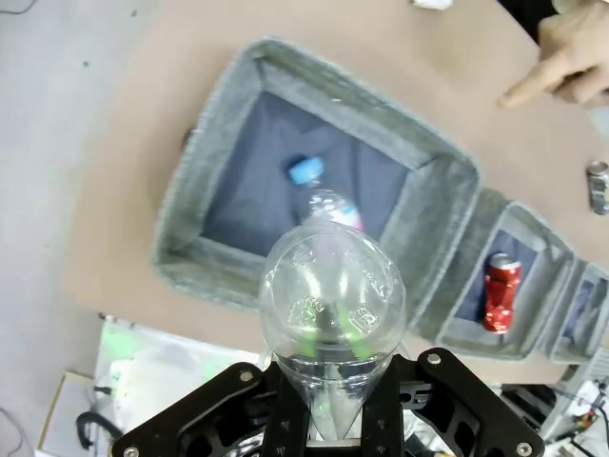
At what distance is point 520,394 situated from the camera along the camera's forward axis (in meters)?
1.775

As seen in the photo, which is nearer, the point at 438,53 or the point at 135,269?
the point at 135,269

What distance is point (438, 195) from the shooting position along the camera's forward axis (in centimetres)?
39.0

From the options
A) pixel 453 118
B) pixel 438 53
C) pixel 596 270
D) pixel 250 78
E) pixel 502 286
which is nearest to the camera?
pixel 250 78

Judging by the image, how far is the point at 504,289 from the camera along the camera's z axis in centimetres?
46.8

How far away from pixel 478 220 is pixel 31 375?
5.653ft

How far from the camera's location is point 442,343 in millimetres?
451

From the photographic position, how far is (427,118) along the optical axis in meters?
0.399

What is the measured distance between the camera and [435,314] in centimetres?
41.3

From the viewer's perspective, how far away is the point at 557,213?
536mm

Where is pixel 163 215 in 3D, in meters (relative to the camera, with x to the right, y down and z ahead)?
(-0.113, -0.014, 0.253)

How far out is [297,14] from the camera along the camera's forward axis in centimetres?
31.9

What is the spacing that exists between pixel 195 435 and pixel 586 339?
968 mm

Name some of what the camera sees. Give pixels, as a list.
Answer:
- clear plastic cup (331, 295)

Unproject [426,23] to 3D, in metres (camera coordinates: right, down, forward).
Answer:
(0.151, -0.267, 0.362)

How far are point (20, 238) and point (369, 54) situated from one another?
1.301 meters

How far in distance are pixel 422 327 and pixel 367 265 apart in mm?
363

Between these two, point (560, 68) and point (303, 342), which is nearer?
point (303, 342)
